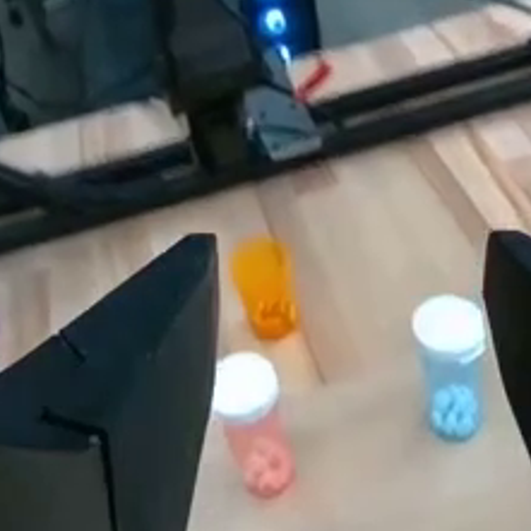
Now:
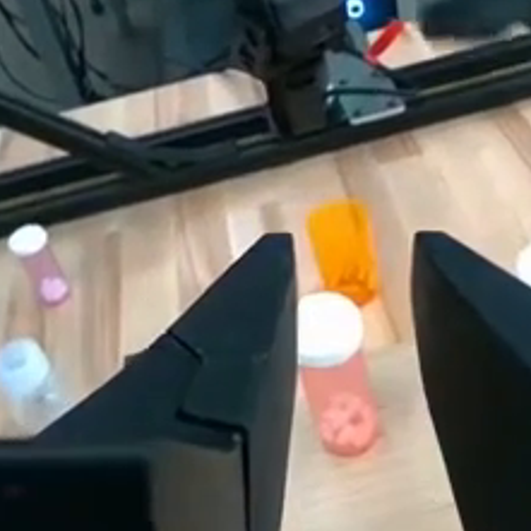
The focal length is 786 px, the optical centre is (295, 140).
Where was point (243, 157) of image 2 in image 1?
[167, 190]
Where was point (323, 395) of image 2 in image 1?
[244, 441]
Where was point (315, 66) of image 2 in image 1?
[235, 105]
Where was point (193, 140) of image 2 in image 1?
[118, 175]
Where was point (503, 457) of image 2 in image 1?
on the gripper
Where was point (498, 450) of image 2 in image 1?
on the gripper
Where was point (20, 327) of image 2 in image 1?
out of view
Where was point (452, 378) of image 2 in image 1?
on the gripper
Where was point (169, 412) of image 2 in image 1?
on the gripper
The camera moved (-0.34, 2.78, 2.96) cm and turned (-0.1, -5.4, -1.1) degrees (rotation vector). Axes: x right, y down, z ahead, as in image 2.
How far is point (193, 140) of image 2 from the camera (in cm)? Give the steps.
In image 1: (118, 175)
Lens distortion: small
Corrected for the turn = (118, 175) rotated by (0.1, 5.4, 1.1) degrees = (194, 170)
Disparity in y = 170 - 140 = 30 px
Pixels from centre = 170 - 140 = 30 px
Depth = (focal length * move down - pixels from centre * move ahead) / disparity = (786 * 2.78 - 30 * 2.96) / 30 = (2185.08 - 88.8) / 30 = 2096.28 / 30 = 69.9 cm
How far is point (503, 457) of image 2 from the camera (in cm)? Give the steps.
In image 1: it moves with the camera, so can't triangulate
Estimated depth: about 7.6 cm
